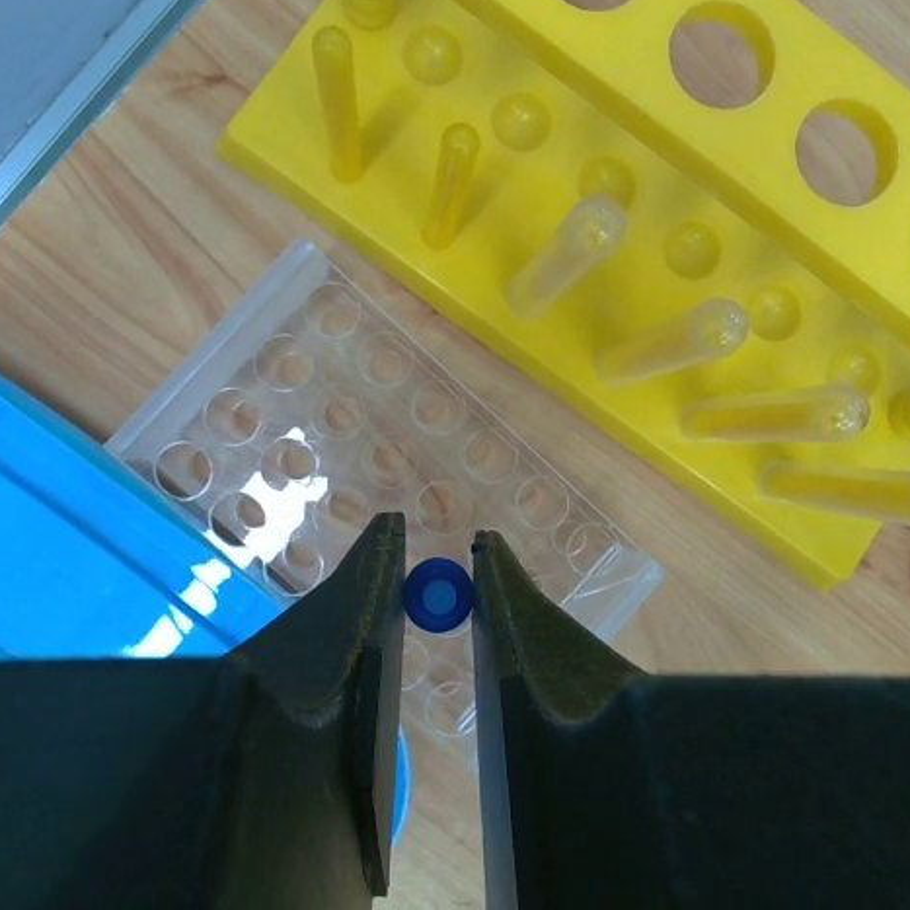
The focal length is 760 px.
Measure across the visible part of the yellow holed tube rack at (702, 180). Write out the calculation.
Actual span ≈ 11.2 cm
Opposite edges: (563, 396), (828, 28)
Apparent span = √((828 - 563)² + (396 - 28)²) = 453 px
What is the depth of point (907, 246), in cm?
15.2
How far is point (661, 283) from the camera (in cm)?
22.8
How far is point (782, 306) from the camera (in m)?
0.231
